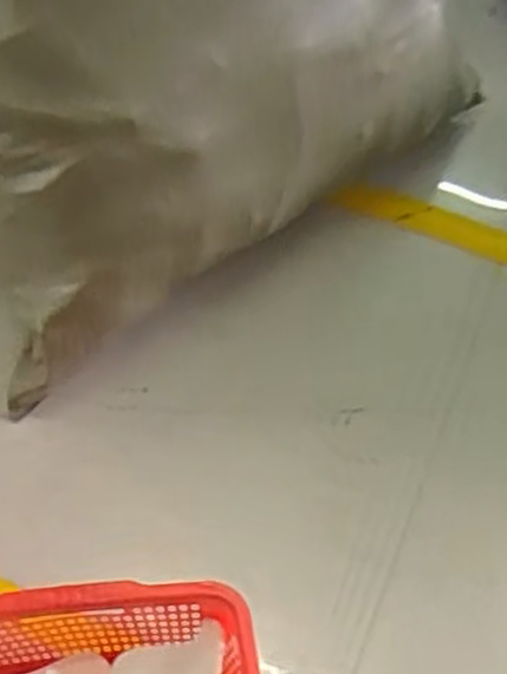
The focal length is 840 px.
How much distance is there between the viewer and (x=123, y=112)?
1012 mm

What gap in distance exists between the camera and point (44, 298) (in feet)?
3.704

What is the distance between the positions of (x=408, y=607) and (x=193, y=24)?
809 mm

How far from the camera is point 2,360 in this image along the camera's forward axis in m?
1.257

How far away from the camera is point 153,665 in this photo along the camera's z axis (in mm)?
975

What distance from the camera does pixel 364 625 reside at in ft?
3.836

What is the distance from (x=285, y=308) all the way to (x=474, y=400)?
326 millimetres

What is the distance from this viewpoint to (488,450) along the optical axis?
1258 mm

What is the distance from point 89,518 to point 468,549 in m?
0.558

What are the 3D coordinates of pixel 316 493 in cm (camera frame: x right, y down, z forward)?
(9.4, 23.7, 123.9)

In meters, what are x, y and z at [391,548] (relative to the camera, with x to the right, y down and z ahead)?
(0.203, 0.310, 1.201)

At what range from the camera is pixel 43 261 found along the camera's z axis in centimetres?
111.3

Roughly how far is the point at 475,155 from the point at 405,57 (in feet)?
1.367

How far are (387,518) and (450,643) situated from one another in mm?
204

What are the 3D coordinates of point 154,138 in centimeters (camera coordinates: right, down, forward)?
(-11.5, -21.9, 103.2)

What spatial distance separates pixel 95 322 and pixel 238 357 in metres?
0.256

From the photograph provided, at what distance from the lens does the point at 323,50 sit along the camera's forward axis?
3.696ft

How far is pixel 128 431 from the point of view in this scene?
1.262 m
